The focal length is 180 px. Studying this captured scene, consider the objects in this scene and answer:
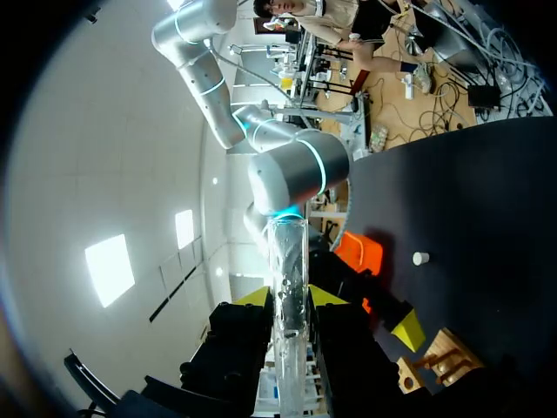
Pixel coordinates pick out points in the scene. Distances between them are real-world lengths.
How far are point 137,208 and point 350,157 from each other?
2.287 m

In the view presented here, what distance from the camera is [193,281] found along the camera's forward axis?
10.311 feet

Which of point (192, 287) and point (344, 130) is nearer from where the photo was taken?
point (344, 130)

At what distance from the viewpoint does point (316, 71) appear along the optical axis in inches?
92.96

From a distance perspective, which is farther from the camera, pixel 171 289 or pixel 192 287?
pixel 192 287

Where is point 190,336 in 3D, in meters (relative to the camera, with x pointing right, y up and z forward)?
(-1.815, -2.202, 2.568)

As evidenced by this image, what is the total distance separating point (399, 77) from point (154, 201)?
307.8cm

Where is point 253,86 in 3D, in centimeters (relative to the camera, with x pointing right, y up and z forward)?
(-103.0, 397.2, 449.5)

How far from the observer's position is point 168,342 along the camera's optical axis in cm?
185.2

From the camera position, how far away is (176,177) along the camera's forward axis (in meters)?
2.528

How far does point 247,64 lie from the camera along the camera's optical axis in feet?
13.645

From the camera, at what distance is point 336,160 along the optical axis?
0.906 feet

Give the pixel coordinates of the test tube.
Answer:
[287,252]

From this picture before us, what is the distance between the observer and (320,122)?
4.081 metres

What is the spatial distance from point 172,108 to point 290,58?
2990 mm

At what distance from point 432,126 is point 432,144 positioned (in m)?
1.087

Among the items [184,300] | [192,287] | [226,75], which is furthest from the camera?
[226,75]

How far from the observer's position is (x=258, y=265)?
17.822 ft
